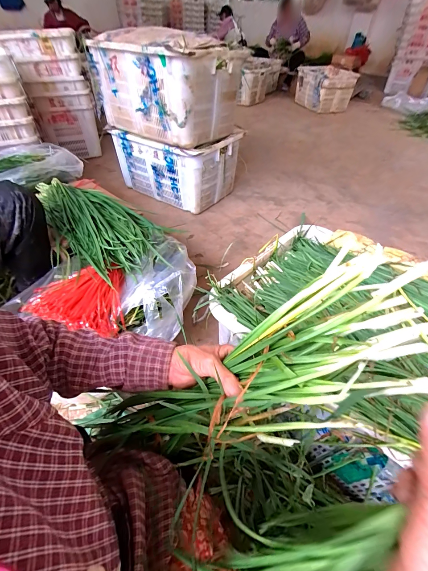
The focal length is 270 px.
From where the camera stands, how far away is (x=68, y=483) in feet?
0.76

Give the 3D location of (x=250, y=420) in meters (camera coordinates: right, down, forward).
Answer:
(0.042, 0.154, 0.305)

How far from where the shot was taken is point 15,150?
3.830ft

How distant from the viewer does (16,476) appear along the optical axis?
201 millimetres

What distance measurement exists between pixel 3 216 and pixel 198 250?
80.1cm

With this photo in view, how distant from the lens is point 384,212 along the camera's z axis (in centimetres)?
154.2

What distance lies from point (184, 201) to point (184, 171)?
7.13 inches

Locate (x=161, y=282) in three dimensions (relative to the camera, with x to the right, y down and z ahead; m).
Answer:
(-0.158, -0.009, 0.805)

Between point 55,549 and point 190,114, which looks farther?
point 190,114

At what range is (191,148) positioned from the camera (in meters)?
1.21

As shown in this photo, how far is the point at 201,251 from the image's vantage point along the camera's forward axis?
1.33m

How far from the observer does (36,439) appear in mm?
223

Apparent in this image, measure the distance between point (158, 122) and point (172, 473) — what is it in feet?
4.06

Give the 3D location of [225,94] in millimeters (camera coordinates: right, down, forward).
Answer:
(52, -877, 1227)

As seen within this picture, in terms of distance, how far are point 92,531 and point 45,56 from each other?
184.9 centimetres

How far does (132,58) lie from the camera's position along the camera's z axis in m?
0.95

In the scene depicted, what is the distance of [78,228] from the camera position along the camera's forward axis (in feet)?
2.85

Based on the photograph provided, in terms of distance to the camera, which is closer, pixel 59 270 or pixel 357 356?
pixel 357 356

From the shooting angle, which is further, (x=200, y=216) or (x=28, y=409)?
(x=200, y=216)

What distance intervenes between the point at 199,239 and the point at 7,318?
110.9 centimetres

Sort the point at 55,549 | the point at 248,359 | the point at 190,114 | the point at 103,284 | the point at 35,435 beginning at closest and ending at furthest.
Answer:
the point at 55,549, the point at 35,435, the point at 248,359, the point at 103,284, the point at 190,114

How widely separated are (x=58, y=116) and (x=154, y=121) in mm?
834

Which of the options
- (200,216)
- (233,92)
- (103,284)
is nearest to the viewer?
(103,284)
